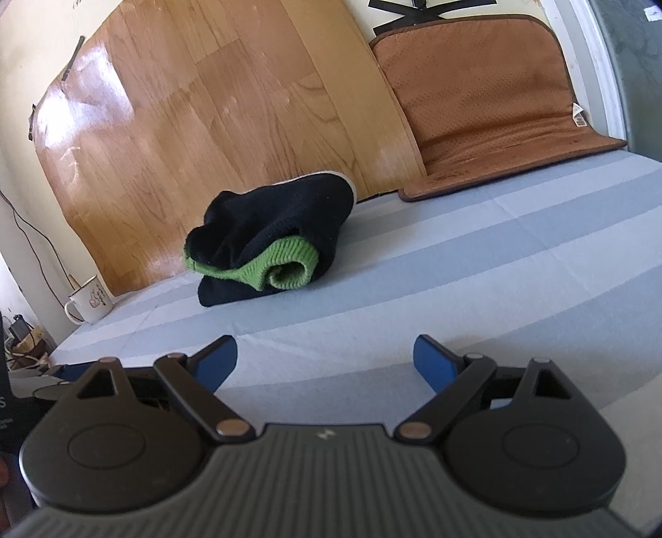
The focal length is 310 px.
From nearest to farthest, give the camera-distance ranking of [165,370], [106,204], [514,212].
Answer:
[165,370]
[514,212]
[106,204]

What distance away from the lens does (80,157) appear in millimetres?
465

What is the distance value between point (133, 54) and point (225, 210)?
40.6 centimetres

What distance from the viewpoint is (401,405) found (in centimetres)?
12.5

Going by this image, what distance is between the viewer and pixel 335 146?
1.406ft

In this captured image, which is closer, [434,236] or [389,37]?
[434,236]

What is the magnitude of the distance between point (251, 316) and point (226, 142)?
0.316m

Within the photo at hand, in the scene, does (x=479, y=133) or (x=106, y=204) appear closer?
(x=479, y=133)

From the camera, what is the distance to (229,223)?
0.307 metres

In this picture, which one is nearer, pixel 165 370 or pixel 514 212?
pixel 165 370

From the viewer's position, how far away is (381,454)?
50mm

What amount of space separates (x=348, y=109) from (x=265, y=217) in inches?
8.96

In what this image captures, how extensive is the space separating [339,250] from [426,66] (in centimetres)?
30.9

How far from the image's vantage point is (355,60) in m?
0.366

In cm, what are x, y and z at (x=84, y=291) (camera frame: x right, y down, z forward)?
(-51.4, 4.0, 50.1)

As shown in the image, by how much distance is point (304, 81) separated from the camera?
0.387m

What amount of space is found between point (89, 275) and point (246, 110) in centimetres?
57.3

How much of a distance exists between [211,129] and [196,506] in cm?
50.4

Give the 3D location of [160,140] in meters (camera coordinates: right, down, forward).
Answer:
(-0.291, -0.229, 0.444)

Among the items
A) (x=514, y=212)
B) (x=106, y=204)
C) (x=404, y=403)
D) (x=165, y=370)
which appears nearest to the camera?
(x=165, y=370)

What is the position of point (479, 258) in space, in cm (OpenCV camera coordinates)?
(10.6, -1.0, 20.0)

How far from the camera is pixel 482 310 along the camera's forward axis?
0.156 m

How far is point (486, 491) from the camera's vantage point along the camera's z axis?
0.039m
